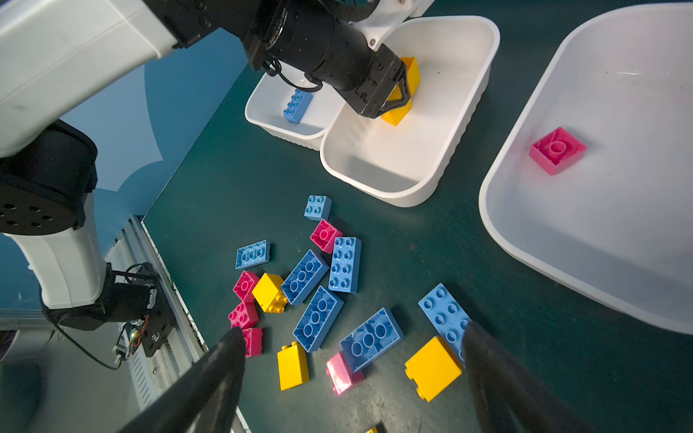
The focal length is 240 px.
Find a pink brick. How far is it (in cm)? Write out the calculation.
Location: (244, 316)
Edges: (229, 320), (256, 311)
Span in pixels = √((256 − 229)² + (320 − 311)²) = 28 px
Real span ≈ 4.0 cm
Distance = focal length × real span / span in pixels = 240 × 4.0 / 28 = 34.3 cm
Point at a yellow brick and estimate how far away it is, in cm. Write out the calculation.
Location: (434, 367)
Edges: (416, 383), (451, 352)
Span in pixels = √((451 − 416)² + (383 − 352)²) = 47 px
Real span ≈ 4.2 cm
Distance = focal length × real span / span in pixels = 240 × 4.2 / 47 = 21.4 cm
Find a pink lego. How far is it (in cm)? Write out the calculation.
Location: (559, 149)
Edges: (547, 135), (568, 166)
Span in pixels = √((568 − 547)² + (166 − 135)²) = 37 px
Real span ≈ 3.6 cm
Distance = focal length × real span / span in pixels = 240 × 3.6 / 37 = 23.4 cm
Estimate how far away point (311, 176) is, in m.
0.417
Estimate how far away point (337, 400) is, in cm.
27.0
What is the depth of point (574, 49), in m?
0.242
